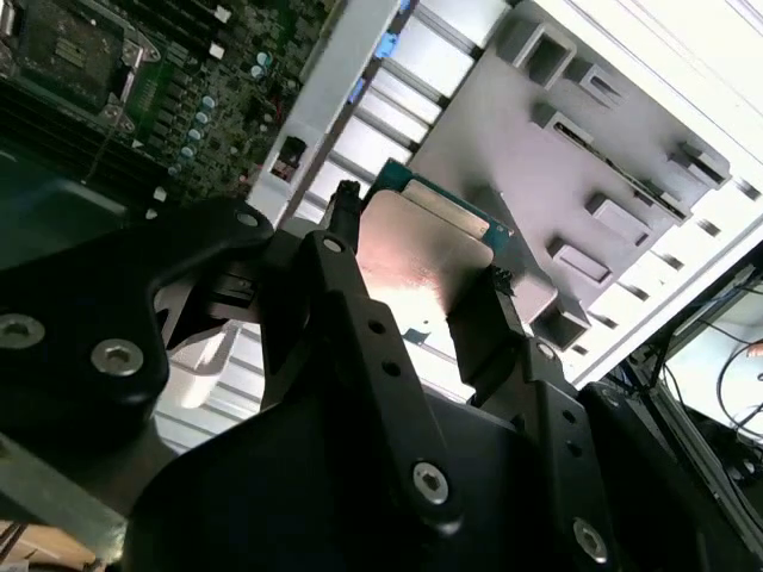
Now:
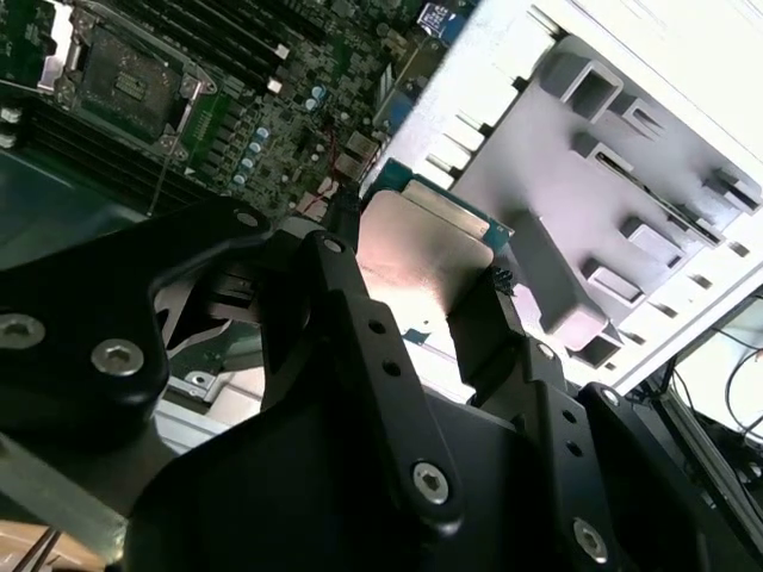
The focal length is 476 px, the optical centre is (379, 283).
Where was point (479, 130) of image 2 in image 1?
[437, 102]
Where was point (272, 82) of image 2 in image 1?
[214, 47]
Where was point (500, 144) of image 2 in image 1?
[457, 117]
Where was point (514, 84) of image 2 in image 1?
[471, 53]
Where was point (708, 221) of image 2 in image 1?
[674, 196]
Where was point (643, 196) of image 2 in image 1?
[606, 169]
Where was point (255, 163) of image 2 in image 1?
[204, 135]
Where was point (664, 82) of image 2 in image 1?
[624, 50]
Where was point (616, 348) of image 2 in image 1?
[583, 329]
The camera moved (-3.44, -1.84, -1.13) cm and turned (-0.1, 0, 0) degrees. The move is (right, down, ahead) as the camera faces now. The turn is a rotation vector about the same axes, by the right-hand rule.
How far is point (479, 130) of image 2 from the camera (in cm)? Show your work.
Same point in image 1: (437, 102)
Lens distortion: small
Without the rotation = (437, 102) rotated by (0.1, 0, 0) degrees = (437, 101)
Parallax in x = 437 - 479 = -42 px
Pixels from centre = 437 - 379 = 58 px
Depth = (focal length * move right - pixels from centre * move ahead) / parallax = (476 * (-3.44) - 58 * (-1.13)) / (-42) = (-1637.44 - (-65.54)) / (-42) = -1571.9 / (-42) = 37.4 cm
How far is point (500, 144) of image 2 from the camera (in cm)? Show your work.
Same point in image 1: (457, 117)
Lens distortion: small
Without the rotation = (457, 117) rotated by (0.1, 0, 0) degrees = (457, 116)
Parallax in x = 457 - 500 = -43 px
Pixels from centre = 457 - 379 = 78 px
Depth = (focal length * move right - pixels from centre * move ahead) / parallax = (476 * (-3.44) - 78 * (-1.13)) / (-43) = (-1637.44 - (-88.14)) / (-43) = -1549.3 / (-43) = 36.0 cm
